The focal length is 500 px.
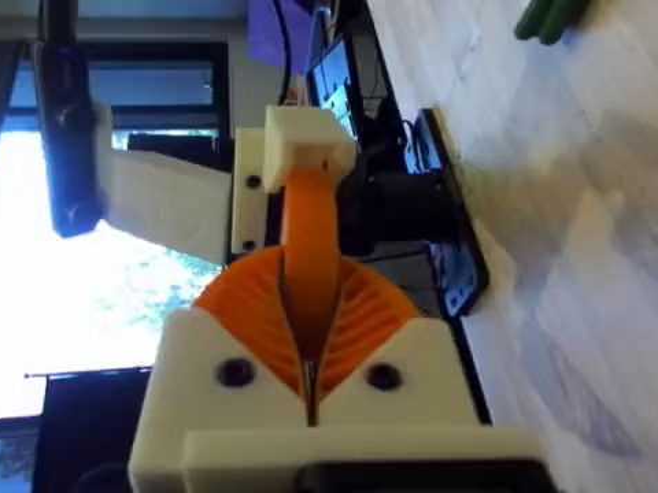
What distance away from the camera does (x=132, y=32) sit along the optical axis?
310.6 centimetres

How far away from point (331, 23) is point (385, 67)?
96.6cm

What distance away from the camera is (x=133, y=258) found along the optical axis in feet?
8.67

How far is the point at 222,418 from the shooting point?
0.12 metres

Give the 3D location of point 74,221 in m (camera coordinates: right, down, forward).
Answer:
(-0.165, -0.016, 0.316)

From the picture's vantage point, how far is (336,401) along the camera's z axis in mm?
121

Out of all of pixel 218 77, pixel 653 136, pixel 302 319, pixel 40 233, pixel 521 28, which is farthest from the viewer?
pixel 218 77

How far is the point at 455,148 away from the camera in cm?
45.0

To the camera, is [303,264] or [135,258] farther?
[135,258]

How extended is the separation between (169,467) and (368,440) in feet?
0.14

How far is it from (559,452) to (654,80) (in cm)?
22.4

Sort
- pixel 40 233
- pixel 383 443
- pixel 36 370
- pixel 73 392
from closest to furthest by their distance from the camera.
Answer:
pixel 383 443, pixel 73 392, pixel 36 370, pixel 40 233

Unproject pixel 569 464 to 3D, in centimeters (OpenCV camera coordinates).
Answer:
(14.5, 13.3, 31.3)

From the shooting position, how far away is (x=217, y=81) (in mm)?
3226

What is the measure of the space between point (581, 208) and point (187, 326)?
240mm

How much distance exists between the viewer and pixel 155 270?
2658mm

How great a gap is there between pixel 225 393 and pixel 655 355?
0.22m

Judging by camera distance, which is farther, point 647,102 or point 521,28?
point 521,28

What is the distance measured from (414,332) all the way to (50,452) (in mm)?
1908

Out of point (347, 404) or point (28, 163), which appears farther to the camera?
point (28, 163)

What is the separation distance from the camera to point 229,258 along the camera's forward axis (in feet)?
1.01

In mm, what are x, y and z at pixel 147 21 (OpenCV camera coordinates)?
(-1167, -1451, 3140)

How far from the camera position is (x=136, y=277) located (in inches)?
102.89
